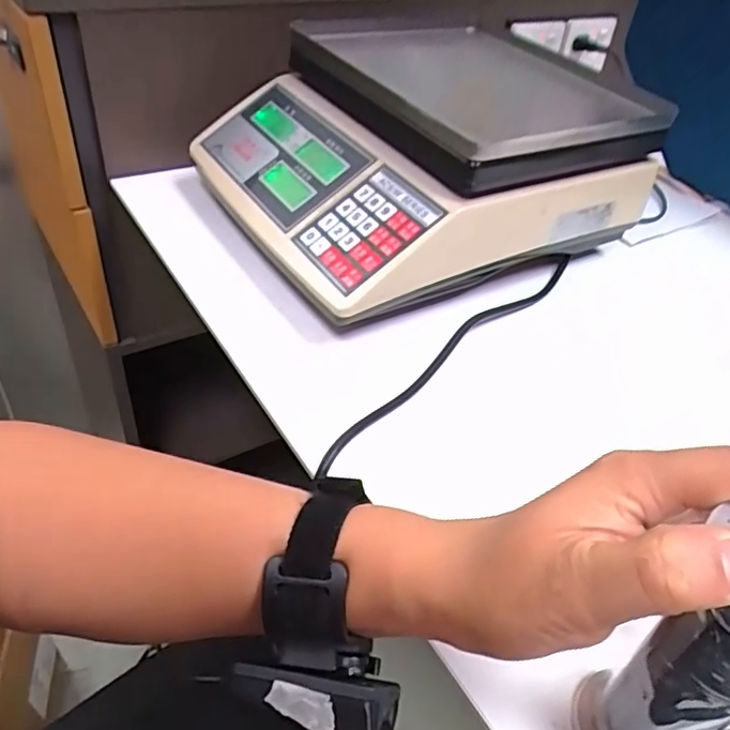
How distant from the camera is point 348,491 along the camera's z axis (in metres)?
0.277

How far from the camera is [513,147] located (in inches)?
16.12

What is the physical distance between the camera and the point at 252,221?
1.593 ft

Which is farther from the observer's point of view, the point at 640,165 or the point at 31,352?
the point at 31,352

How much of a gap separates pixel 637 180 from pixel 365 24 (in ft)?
0.999

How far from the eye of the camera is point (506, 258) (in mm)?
471

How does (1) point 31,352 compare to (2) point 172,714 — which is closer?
(2) point 172,714

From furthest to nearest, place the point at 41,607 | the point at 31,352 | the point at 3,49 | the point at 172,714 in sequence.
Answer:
the point at 31,352, the point at 3,49, the point at 172,714, the point at 41,607

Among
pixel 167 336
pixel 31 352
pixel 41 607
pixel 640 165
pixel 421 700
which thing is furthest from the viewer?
pixel 31 352

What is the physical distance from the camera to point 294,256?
0.443 meters

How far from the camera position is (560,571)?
0.195m

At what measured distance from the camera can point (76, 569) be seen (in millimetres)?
277

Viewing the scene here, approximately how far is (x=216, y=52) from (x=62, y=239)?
0.330 m

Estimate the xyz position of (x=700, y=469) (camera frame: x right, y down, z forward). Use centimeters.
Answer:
(10.9, 3.4, 20.3)

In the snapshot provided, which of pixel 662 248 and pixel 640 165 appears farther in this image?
pixel 662 248

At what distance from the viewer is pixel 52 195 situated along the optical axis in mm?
727

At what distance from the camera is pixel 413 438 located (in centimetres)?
53.7

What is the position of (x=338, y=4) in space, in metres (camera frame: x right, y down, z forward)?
(-0.026, -0.353, 0.613)

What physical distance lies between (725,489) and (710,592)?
0.136ft

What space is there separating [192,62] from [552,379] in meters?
0.492

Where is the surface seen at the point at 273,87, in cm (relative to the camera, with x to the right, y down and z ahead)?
(-8.2, -25.0, 56.3)

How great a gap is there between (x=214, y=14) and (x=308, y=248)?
28.1 centimetres

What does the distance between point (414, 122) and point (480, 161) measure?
0.162 feet
